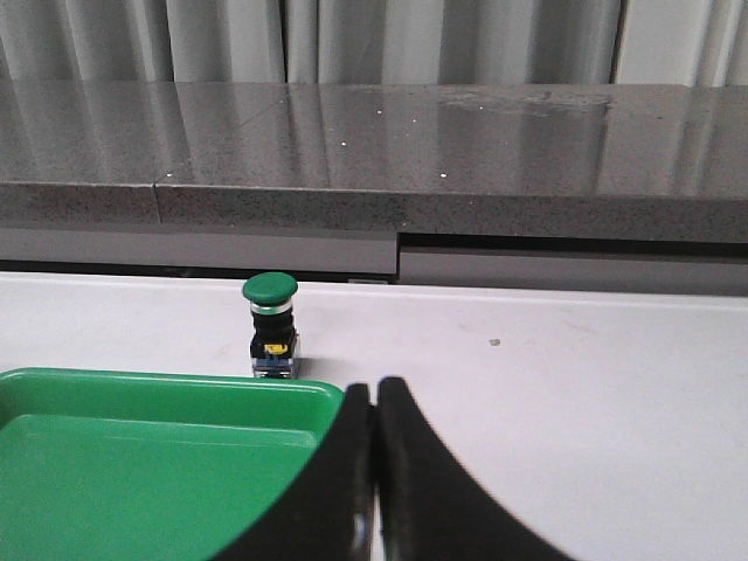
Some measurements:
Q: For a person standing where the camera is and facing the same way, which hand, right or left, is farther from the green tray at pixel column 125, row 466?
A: right
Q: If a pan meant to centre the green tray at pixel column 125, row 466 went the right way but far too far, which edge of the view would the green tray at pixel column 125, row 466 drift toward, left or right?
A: right
